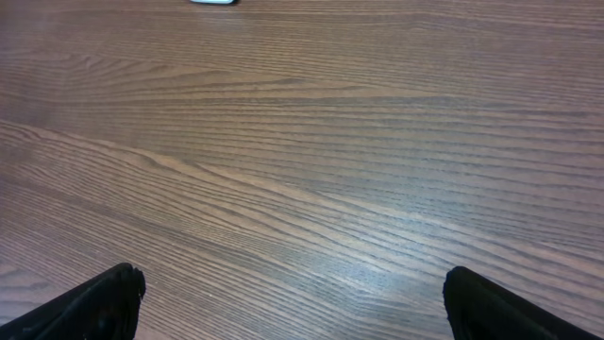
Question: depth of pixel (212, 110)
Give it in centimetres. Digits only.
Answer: 35.4

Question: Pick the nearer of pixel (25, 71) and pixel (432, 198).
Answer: pixel (432, 198)

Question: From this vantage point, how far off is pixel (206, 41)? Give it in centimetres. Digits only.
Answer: 39.9

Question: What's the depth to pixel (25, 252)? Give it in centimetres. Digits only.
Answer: 34.3

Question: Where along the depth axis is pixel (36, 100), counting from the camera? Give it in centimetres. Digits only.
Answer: 43.8

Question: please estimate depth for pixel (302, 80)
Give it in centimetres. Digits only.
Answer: 33.9

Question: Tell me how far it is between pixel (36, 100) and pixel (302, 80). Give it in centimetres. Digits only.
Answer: 39.6

